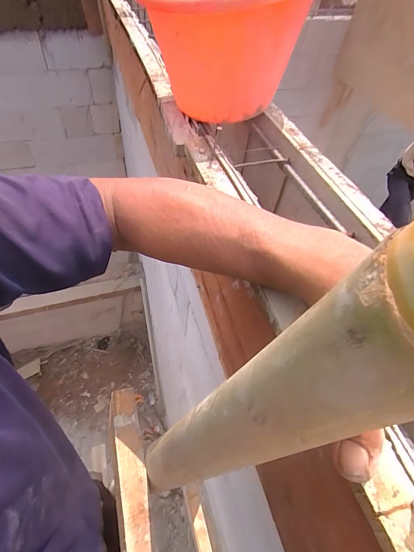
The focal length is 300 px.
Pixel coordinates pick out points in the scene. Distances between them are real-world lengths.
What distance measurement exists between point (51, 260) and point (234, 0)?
31.8cm

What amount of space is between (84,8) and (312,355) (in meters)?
2.206

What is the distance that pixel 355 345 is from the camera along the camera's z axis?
0.116 metres

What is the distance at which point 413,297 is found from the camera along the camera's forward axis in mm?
98

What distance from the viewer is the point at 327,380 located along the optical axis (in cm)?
12.9

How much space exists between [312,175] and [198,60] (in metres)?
0.209

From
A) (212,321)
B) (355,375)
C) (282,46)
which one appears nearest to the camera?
(355,375)

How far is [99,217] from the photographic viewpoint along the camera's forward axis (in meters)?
0.276

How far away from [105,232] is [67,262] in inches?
1.89

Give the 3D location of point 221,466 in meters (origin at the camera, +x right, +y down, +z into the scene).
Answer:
(0.011, 0.157, 0.241)

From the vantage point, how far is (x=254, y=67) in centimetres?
41.6

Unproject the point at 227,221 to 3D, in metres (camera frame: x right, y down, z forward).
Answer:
(0.015, -0.044, 0.249)

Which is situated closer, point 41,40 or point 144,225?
point 144,225

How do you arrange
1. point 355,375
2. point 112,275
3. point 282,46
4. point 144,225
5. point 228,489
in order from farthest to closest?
point 112,275 → point 228,489 → point 282,46 → point 144,225 → point 355,375

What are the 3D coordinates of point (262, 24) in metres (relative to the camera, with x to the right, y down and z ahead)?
(0.060, -0.283, 0.349)

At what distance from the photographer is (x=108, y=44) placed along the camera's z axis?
1.639 m

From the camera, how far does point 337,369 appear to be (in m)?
0.124

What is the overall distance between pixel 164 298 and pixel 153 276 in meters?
0.179

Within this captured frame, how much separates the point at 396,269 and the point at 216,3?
34.8cm

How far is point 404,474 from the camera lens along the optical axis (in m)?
0.183

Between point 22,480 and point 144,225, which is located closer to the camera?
point 22,480

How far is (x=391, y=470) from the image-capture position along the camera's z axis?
0.183 metres

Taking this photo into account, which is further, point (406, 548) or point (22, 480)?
point (22, 480)
